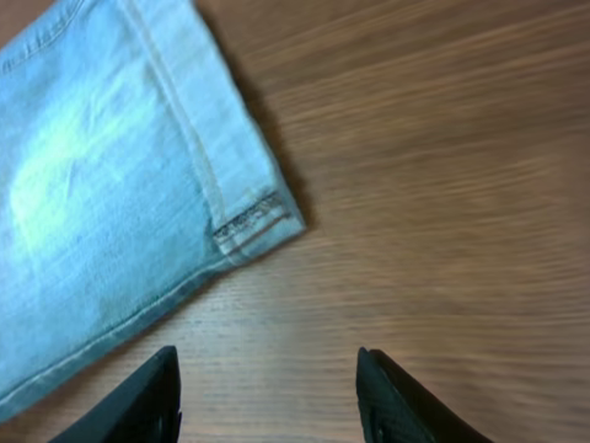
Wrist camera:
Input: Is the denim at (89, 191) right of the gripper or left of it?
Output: From what I can see, left.
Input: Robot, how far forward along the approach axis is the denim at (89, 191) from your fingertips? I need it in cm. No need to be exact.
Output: Roughly 14 cm ahead of the tips.
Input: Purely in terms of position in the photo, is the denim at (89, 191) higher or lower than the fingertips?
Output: The denim at (89, 191) is higher in the photo.
